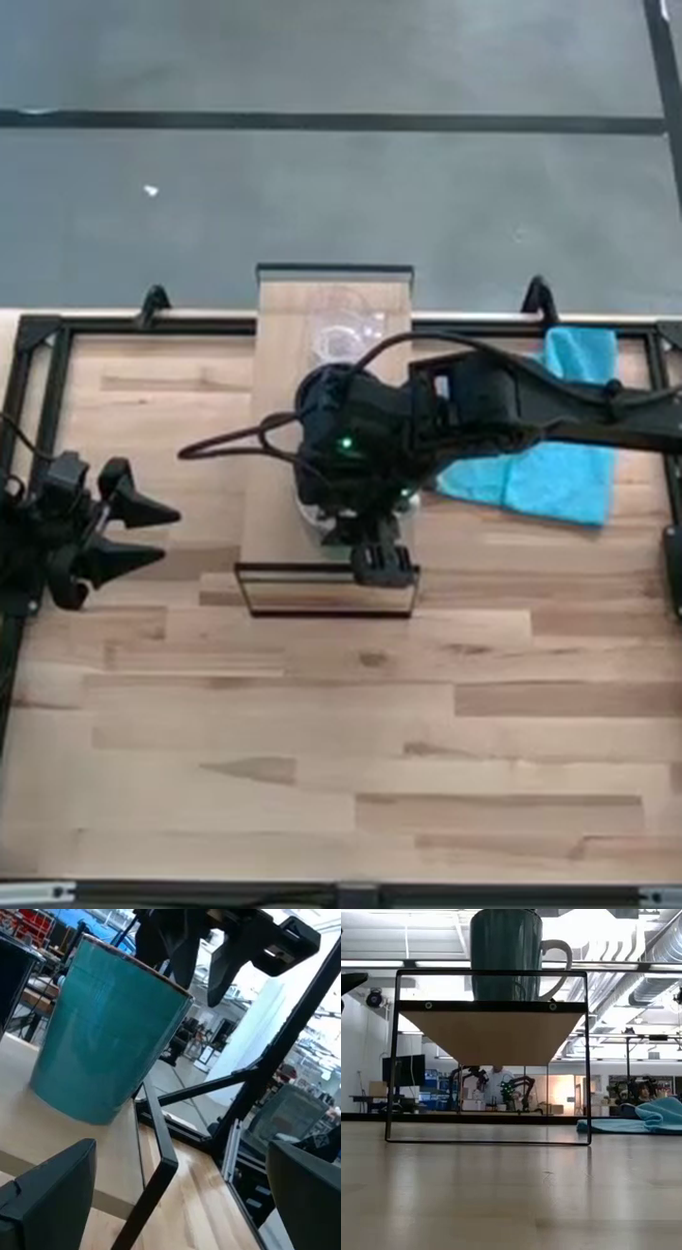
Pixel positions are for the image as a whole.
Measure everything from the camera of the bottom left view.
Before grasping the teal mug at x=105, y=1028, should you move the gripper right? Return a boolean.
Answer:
False
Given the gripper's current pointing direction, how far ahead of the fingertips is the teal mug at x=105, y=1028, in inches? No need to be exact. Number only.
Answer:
5
